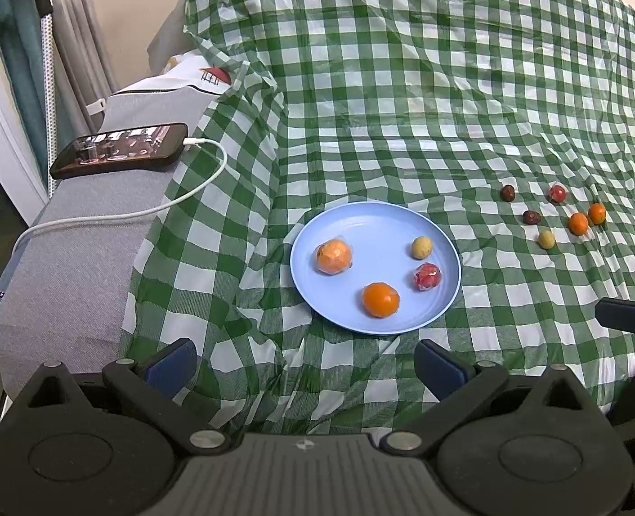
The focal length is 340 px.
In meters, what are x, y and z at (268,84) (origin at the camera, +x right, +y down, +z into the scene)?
(-0.082, -0.297, 0.514)

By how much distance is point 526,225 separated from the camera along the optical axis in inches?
17.58

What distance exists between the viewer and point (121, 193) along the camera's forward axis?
27.4cm

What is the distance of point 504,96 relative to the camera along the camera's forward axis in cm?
60.1

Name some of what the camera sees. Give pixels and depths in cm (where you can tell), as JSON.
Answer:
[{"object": "white charging cable", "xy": [147, 212]}, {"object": "wrapped red fruit", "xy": [427, 276], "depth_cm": 36.1}, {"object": "small yellow fruit", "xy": [421, 247], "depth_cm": 39.9}, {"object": "phone", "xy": [122, 150], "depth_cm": 30.2}, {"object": "light blue plate", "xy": [363, 226], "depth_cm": 43.9}]

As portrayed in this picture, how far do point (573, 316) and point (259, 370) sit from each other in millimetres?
389

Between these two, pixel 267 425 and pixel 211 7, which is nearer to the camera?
pixel 267 425

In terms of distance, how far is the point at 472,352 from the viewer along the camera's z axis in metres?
0.323

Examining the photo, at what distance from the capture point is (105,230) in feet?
0.801

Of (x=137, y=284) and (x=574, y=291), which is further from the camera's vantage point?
(x=574, y=291)

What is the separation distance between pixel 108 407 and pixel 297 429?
225 mm

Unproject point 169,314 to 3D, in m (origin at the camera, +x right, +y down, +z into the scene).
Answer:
(-0.110, 0.042, 0.230)

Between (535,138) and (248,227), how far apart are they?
2.030ft

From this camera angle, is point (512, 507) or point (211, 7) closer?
point (512, 507)

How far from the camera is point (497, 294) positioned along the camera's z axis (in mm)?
369

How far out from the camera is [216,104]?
434mm

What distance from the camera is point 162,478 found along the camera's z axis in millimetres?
44

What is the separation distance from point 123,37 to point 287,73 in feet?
1.936
